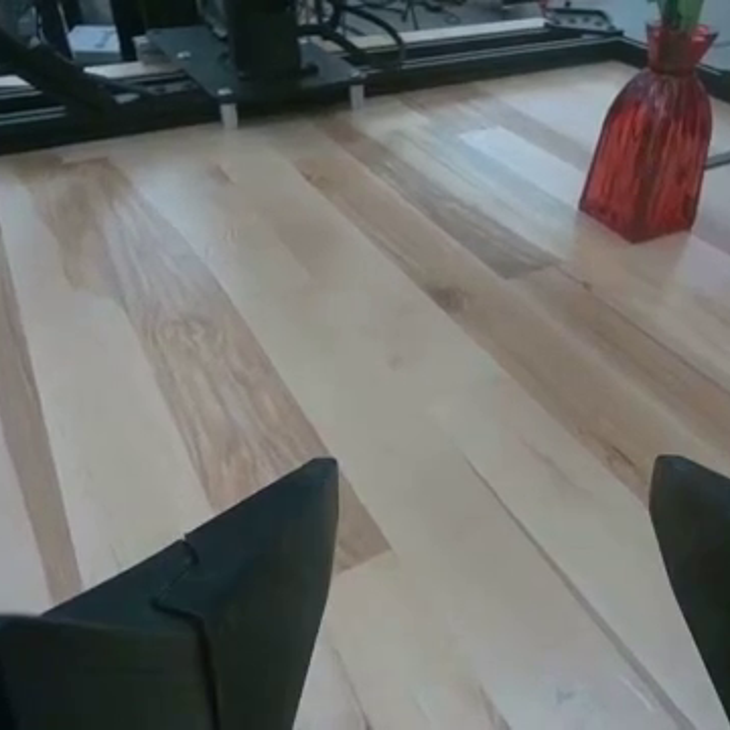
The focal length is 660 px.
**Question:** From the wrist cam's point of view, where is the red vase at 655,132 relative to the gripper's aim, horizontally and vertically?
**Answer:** Right 11.0 cm, up 5.0 cm.

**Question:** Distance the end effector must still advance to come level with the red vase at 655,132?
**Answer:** 28.5 cm.

